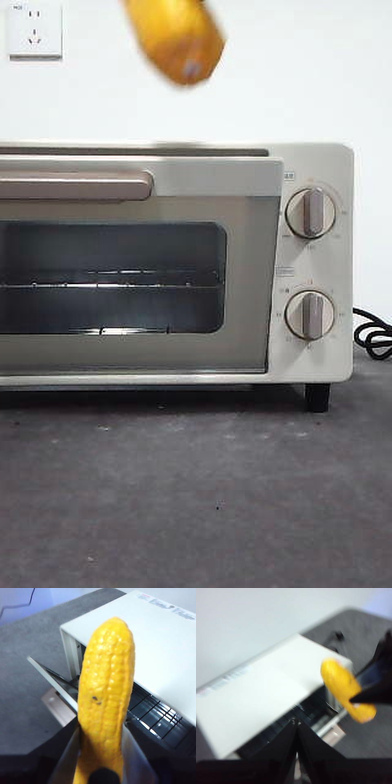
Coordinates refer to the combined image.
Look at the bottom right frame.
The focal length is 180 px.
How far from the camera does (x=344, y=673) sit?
0.948 ft

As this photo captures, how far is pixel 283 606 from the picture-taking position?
79.7 centimetres

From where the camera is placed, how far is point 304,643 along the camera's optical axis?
1.781ft

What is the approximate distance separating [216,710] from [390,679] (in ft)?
1.128

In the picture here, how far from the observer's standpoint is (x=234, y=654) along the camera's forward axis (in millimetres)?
787

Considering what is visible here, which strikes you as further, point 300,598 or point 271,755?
point 300,598

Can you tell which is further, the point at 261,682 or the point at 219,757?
the point at 261,682

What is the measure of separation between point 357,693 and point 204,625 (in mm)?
599

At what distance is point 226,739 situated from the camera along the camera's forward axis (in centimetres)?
35.1

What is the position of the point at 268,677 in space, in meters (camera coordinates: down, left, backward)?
(-0.022, 0.063, -0.462)

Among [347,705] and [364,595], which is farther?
[364,595]

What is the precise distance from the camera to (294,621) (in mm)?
875

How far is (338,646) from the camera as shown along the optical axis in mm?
852

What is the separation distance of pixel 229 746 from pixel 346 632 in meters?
0.800

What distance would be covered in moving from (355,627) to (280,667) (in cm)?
63.6

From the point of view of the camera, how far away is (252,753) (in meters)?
0.477

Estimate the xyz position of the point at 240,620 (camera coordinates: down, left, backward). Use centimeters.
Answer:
(-25.3, 20.5, -72.5)
